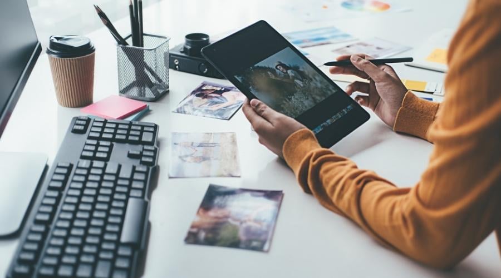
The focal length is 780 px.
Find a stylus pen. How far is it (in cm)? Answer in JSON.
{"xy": [372, 61], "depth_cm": 126.5}
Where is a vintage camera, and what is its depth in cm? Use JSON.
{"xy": [192, 56], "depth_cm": 136.7}
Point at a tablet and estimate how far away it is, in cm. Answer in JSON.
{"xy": [285, 80], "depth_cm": 116.7}
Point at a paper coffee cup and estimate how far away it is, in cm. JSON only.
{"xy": [72, 69], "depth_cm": 119.8}
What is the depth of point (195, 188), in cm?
105.2
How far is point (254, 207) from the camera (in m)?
1.02
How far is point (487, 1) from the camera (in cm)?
85.0
